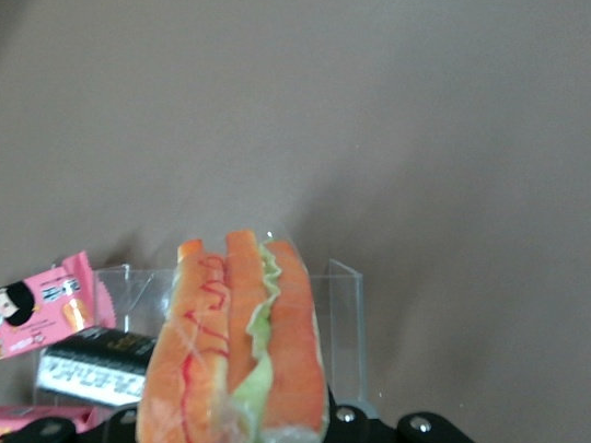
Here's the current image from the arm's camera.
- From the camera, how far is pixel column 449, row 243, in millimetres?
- about 345 millimetres
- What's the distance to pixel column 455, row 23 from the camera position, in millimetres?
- about 351 millimetres
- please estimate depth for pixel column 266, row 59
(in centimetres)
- about 35.4 centimetres
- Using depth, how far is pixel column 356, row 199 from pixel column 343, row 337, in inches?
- about 4.5 inches
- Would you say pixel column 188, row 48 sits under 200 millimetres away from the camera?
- no
